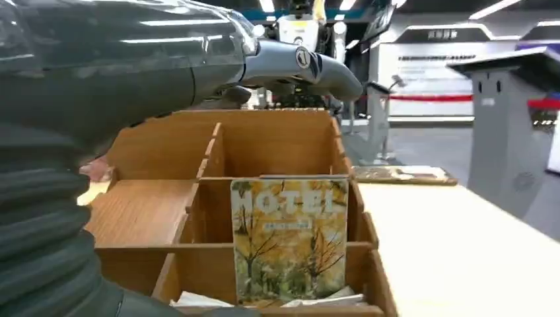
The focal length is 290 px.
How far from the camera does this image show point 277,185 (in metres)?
0.14

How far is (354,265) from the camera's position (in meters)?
0.15

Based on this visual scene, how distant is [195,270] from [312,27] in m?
2.05

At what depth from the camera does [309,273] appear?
0.14 meters

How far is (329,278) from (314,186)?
0.05 m

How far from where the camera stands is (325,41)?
2029mm

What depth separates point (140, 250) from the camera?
142 millimetres

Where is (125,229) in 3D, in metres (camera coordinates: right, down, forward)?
(-0.110, 0.050, 0.204)

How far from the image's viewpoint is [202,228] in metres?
0.19

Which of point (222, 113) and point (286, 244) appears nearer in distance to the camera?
point (286, 244)

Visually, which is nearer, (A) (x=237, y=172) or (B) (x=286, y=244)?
(B) (x=286, y=244)

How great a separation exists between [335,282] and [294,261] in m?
0.03

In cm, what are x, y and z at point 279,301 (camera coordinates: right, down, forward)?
(0.0, 7.3, 14.8)

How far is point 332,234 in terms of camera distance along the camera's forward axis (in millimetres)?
140

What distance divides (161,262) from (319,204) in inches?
3.36

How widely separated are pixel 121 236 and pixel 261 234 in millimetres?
118

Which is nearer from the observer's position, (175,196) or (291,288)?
(291,288)

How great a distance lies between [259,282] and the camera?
0.15 meters

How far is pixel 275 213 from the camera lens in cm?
13.9

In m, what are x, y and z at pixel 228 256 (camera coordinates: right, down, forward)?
(-0.026, 0.049, 0.145)

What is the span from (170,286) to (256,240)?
0.153 ft
